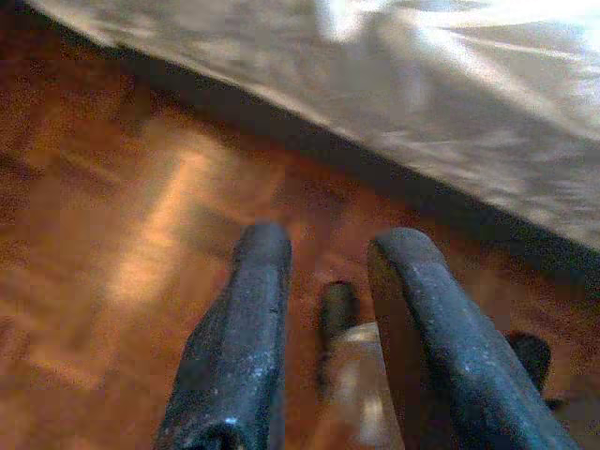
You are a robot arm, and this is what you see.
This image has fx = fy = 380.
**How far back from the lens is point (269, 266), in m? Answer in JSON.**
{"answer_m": 0.076}

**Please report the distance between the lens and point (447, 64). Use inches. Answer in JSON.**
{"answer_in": 11.5}

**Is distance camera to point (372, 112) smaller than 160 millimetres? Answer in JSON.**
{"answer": false}

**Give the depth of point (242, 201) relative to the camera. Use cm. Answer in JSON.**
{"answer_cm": 67.9}

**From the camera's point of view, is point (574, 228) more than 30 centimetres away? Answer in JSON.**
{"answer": true}

